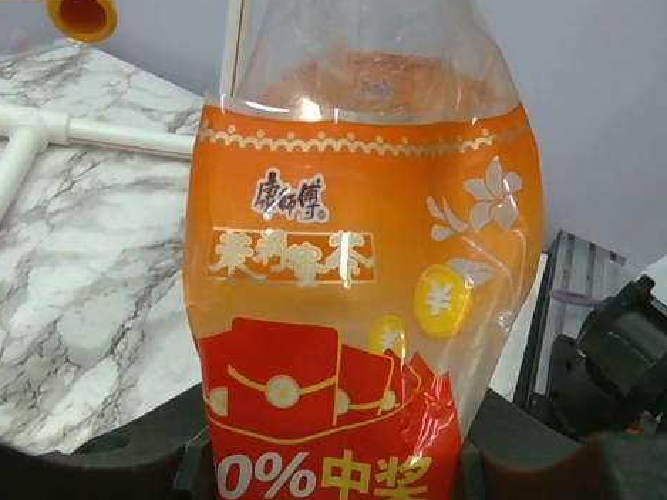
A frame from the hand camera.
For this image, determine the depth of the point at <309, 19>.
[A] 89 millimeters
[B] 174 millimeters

A

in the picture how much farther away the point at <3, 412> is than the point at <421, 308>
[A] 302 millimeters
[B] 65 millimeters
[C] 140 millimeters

A

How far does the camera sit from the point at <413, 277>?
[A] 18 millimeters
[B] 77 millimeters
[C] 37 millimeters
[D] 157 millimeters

B

